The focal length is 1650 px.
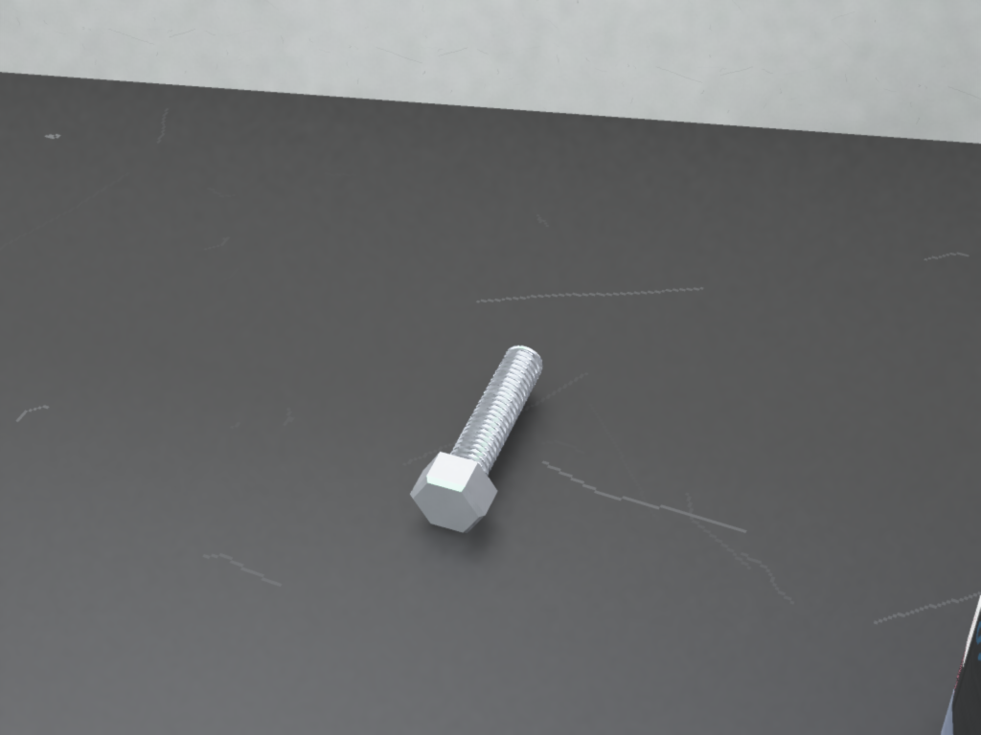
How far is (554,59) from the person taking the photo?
377mm

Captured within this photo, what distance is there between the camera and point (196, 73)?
1.299ft

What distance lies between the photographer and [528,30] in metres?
0.373

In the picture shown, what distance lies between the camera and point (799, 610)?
28.0cm

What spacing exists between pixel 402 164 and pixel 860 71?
105mm

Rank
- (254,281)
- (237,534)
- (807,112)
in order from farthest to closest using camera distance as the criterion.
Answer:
(807,112) > (254,281) > (237,534)

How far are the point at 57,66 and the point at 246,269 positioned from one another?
9.2cm

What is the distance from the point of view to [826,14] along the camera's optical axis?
1.176ft

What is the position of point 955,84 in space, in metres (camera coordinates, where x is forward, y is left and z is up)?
(0.365, -0.103, 0.063)

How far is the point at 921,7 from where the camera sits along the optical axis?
1.160 feet

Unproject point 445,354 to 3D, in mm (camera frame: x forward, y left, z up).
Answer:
(328, 9, 3)

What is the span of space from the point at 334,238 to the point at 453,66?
0.056 m

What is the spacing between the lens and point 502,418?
11.92 inches

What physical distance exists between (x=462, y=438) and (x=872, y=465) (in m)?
0.076

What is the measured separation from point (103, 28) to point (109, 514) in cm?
14.3

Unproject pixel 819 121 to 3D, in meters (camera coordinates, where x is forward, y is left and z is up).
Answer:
(0.377, -0.075, 0.057)

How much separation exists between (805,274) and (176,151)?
146mm

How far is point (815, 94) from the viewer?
0.373 m

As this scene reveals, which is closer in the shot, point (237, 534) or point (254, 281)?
point (237, 534)

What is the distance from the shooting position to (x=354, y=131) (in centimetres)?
38.3

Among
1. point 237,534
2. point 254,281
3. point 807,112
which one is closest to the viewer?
point 237,534

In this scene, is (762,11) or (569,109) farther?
(569,109)
